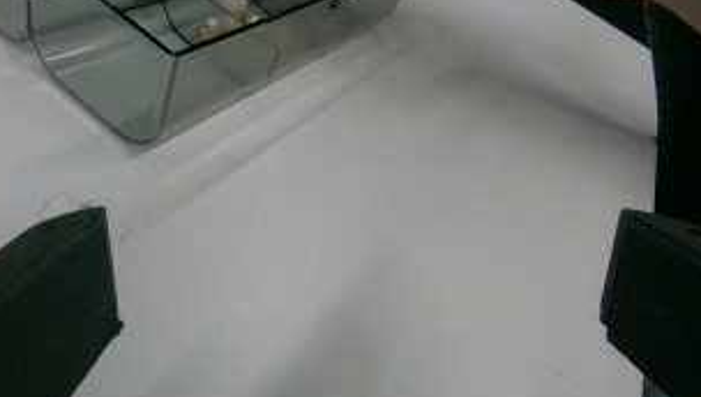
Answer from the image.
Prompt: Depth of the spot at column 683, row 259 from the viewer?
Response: Close to 7 cm.

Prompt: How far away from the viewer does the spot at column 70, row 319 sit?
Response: Close to 7 cm.

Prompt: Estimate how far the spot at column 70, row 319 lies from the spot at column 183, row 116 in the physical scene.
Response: Looks like 11 cm.

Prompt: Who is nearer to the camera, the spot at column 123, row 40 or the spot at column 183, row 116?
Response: The closer one is the spot at column 123, row 40.

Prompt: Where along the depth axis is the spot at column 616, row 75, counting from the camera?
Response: 43 cm from the camera.

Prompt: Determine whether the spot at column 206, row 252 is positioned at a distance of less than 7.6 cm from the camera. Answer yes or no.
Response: no

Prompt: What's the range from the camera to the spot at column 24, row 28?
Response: Somewhere near 17 cm.

